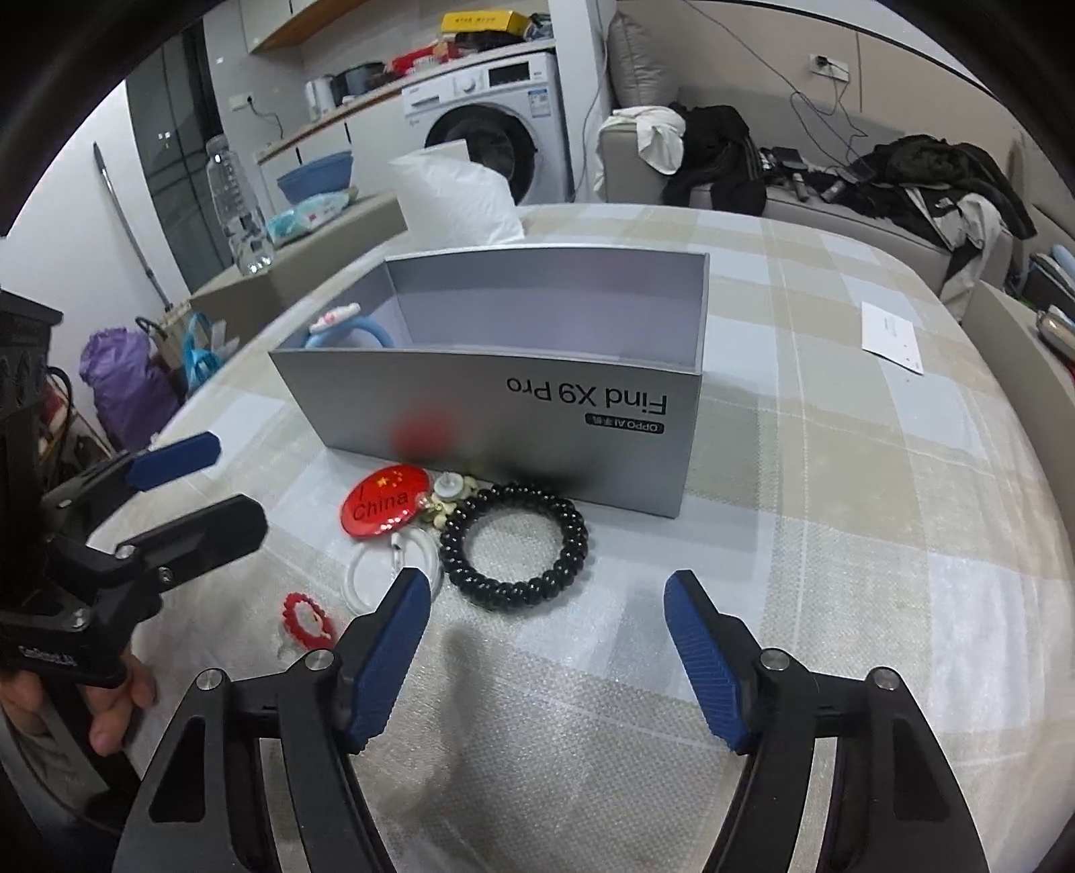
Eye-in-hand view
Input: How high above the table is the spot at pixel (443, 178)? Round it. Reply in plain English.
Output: Its height is 8 centimeters.
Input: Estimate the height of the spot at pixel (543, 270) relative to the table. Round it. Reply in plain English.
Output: It's 5 centimeters up.
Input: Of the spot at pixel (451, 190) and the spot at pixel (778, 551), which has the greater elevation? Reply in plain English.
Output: The spot at pixel (451, 190) is higher.
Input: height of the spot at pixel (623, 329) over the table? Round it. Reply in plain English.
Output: It's 2 centimeters up.
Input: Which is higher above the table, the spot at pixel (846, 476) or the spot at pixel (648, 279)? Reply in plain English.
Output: It's the spot at pixel (648, 279).
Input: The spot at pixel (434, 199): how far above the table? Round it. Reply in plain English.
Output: It's 6 centimeters up.
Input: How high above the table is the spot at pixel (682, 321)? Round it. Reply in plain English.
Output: Its height is 3 centimeters.
